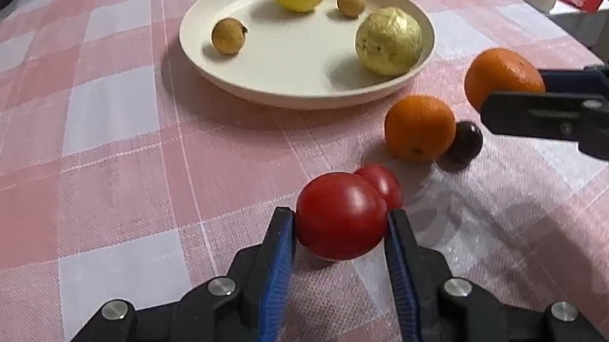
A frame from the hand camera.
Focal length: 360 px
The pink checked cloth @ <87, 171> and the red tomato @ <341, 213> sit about 16.6 cm from each other.
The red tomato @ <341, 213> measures 3.0 cm across.
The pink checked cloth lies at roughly 17.7 cm from the camera.
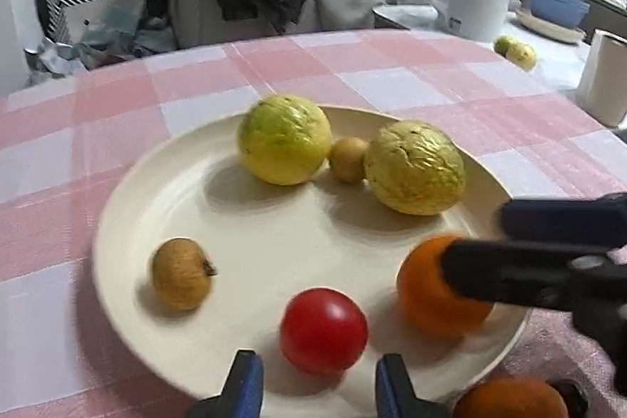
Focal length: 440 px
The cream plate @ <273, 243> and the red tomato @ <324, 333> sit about 7.7 cm from each other.
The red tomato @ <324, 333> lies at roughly 14.2 cm from the camera.
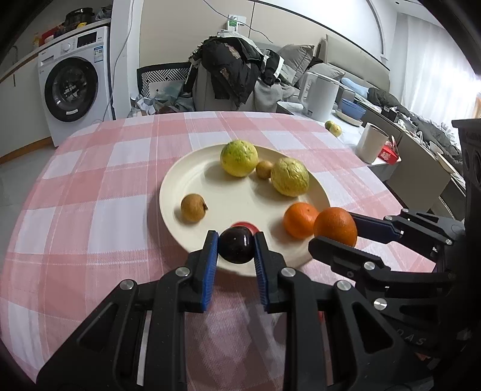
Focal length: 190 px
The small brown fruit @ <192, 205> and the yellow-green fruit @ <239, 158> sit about 8.4 cm from each other.
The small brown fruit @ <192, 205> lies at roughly 17.6 cm from the camera.
